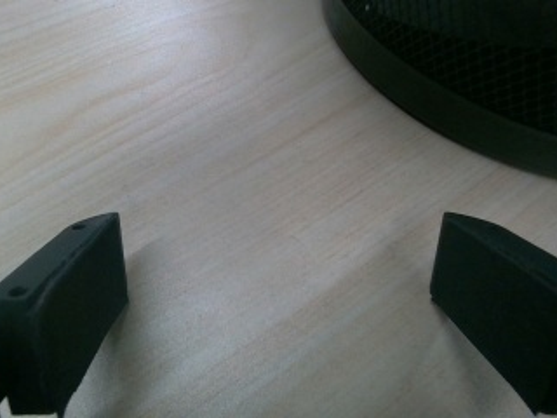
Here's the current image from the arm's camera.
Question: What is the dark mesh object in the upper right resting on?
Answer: The dark mesh object is on the pale wooden surface.

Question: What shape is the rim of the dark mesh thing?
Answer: Curved, like part of a circle

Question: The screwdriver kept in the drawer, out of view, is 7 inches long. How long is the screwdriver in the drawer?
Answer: 7 inches

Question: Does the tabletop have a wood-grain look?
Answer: Yes, the pale surface shows a streaky wood grain.

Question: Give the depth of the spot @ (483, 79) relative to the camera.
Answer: about 15.9 centimeters

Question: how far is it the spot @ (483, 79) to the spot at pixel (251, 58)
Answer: about 10.4 centimeters

